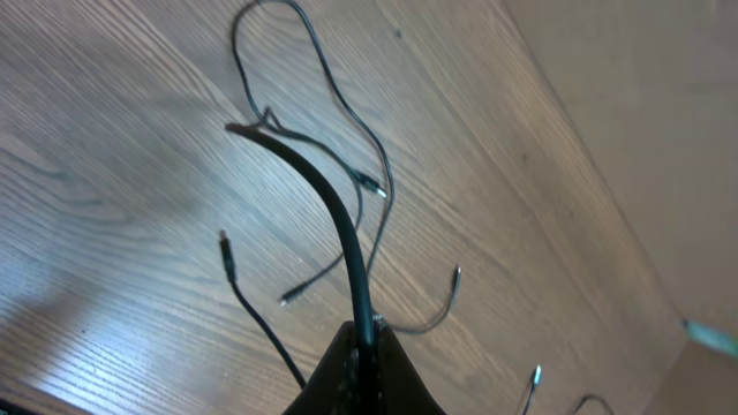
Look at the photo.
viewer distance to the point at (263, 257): 445 mm
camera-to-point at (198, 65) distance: 387 mm
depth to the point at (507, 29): 546 mm
